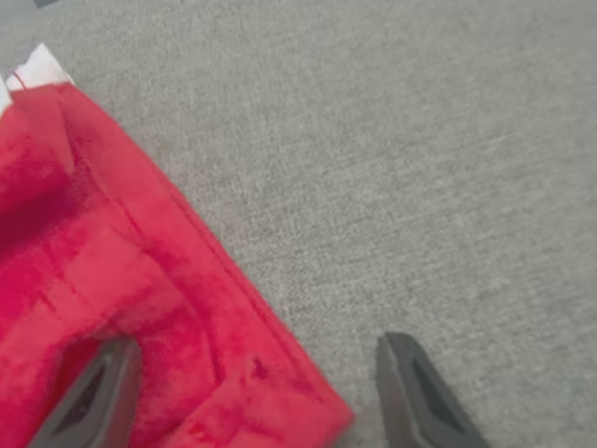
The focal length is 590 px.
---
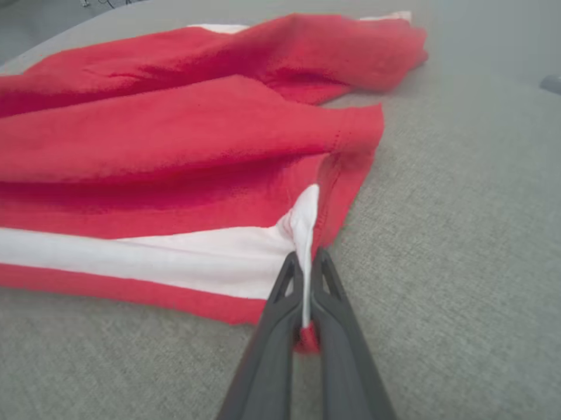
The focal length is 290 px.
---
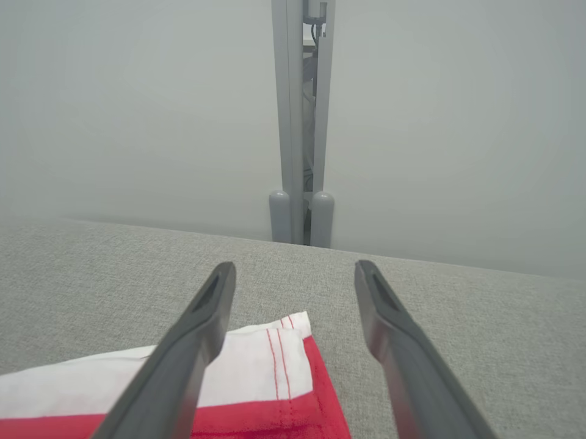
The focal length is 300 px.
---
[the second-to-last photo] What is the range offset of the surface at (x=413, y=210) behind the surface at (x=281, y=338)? 6.1cm.
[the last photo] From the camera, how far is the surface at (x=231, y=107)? 43.1cm.
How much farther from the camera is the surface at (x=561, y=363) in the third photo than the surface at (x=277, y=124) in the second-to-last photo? 3.0cm.
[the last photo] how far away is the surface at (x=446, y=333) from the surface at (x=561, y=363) 6.3cm.
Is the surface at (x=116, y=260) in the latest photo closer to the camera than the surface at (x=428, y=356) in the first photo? No.
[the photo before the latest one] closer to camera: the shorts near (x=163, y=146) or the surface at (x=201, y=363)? The surface at (x=201, y=363).
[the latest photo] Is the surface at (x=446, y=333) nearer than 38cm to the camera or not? Yes.
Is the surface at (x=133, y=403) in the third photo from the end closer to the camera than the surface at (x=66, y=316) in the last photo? Yes.
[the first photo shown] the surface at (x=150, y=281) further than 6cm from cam Yes.
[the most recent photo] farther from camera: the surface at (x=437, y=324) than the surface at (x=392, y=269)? No.
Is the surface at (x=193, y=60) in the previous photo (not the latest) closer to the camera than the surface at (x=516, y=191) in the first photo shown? No.
